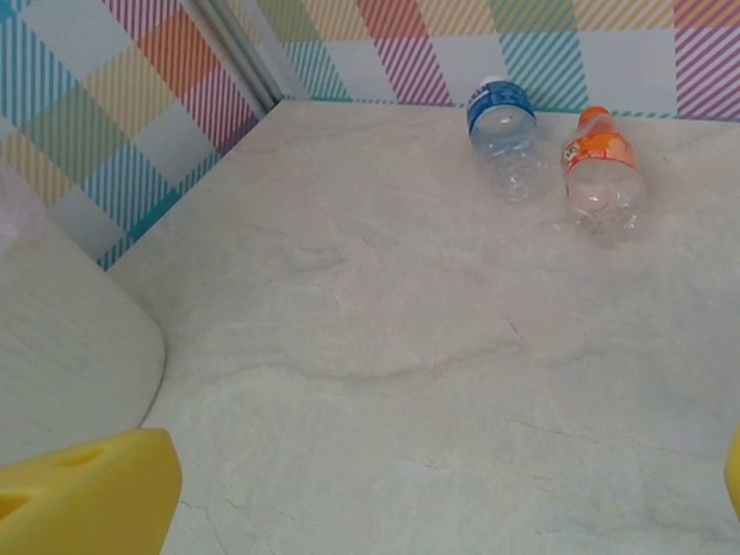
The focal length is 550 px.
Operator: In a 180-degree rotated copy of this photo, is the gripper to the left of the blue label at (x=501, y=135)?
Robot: no
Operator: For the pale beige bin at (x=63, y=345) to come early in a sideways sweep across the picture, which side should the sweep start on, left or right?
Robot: left
